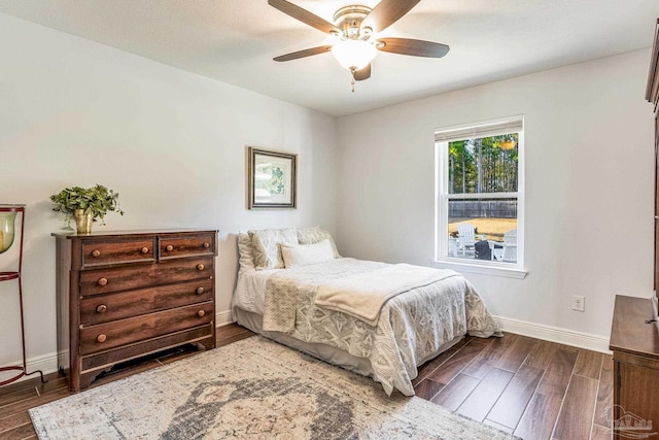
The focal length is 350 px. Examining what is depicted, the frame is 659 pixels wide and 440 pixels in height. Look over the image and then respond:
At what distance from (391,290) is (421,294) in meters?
0.27

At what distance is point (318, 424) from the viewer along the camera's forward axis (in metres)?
1.84

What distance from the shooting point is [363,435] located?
175 cm

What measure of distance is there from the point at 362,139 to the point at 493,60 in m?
1.83

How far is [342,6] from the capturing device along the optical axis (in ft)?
6.82

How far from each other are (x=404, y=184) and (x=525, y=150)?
1.26 metres

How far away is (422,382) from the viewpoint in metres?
2.32

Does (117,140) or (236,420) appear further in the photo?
(117,140)

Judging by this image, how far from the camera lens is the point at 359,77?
2.50m

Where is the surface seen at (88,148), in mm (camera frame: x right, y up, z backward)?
(-1789, 526, -2586)

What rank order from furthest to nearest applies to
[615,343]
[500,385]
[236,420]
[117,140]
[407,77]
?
[407,77]
[117,140]
[500,385]
[236,420]
[615,343]

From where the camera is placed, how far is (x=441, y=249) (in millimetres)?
3783

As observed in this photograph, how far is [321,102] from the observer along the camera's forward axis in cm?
401

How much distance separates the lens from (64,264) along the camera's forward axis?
2.30 meters

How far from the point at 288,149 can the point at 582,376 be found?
3.33m

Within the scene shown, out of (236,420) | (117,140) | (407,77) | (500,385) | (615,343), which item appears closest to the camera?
(615,343)

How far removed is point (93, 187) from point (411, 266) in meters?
2.69

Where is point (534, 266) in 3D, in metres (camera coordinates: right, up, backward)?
(1.85, -0.42, -3.13)

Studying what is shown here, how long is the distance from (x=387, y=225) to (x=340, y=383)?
2.22 m

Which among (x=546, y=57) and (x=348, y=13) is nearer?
(x=348, y=13)

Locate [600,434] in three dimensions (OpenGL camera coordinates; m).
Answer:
(1.38, -1.09, -1.78)

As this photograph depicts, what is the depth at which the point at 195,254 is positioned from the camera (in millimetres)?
2721

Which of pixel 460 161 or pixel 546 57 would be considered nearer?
pixel 546 57
